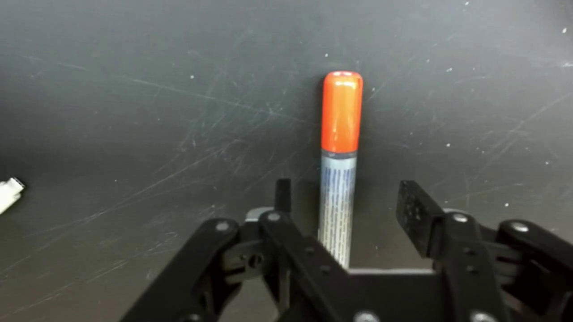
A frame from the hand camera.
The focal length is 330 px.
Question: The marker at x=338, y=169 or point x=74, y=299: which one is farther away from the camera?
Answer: Point x=74, y=299, I'd say.

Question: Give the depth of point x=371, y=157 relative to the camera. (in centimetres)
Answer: About 17.8 cm.

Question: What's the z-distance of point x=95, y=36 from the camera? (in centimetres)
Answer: Roughly 15.1 cm.

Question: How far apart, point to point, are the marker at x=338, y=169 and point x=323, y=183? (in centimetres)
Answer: roughly 1.3 cm

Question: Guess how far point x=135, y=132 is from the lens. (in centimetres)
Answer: About 17.0 cm from the camera.

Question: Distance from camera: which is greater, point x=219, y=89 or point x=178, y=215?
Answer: That would be point x=178, y=215.

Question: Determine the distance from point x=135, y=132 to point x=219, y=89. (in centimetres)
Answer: 5.0 cm

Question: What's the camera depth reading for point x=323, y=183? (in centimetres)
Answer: Roughly 16.9 cm.

